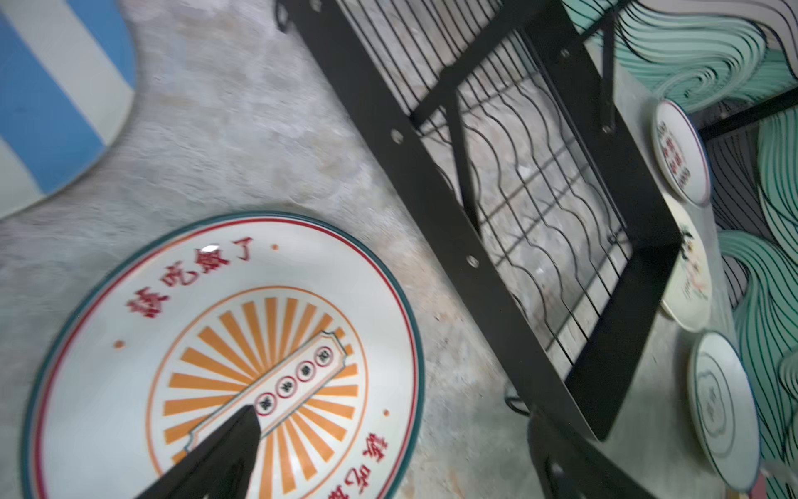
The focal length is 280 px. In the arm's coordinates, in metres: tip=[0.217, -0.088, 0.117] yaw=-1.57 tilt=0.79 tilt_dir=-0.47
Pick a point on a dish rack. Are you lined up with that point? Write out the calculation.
Dish rack: pixel (434, 198)
Going straight down, the gripper lands at: (322, 370)
Gap right in the picture ≈ 0.061 m
Gap up in the picture ≈ 0.108 m
Picture right, in the arm's axes = (cos(yaw), sin(yaw)) = (cos(-1.57), sin(-1.57)) = (0.001, -1.000)
Picture up, in the arm's axes = (-sin(yaw), cos(yaw)) = (1.000, 0.001)
Move = gap right × picture right + gap up × picture up = 0.061 × (0.001, -1.000) + 0.108 × (1.000, 0.001) = (0.108, -0.061) m
New position = tip + move = (0.217, -0.088) + (0.108, -0.061) = (0.325, -0.149) m
Length of the move = √(0.108² + (-0.061)²) = 0.124 m
Lined up (within 0.02 m)? 0.124 ≥ 0.02, so no
